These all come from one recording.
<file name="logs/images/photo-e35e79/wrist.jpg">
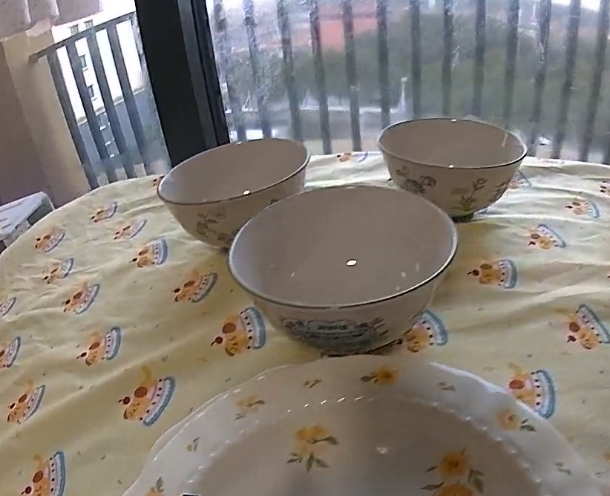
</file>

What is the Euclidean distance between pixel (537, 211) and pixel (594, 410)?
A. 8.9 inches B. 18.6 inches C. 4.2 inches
A
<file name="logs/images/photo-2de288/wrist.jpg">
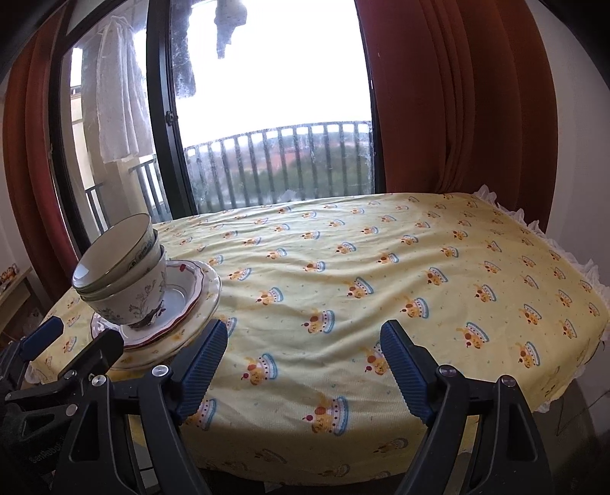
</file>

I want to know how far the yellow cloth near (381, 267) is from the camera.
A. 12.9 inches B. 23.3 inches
A
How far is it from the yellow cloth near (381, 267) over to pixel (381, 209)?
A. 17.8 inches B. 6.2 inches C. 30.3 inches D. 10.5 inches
D
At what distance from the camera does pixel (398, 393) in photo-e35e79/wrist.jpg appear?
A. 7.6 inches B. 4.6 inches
A
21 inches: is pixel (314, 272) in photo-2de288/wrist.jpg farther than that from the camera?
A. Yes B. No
B
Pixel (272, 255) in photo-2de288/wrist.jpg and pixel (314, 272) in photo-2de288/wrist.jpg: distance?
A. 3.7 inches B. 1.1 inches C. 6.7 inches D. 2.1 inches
A
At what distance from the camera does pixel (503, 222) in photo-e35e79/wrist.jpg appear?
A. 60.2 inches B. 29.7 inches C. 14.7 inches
C
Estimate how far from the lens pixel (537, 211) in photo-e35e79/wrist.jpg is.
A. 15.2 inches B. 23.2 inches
A
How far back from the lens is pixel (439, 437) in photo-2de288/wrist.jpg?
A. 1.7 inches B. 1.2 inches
A
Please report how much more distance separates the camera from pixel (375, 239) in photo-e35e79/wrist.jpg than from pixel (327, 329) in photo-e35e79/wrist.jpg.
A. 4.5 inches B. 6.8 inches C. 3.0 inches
C
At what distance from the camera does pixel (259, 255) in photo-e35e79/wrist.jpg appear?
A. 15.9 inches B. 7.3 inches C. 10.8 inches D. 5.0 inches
C
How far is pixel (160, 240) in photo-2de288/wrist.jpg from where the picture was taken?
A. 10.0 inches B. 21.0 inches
B
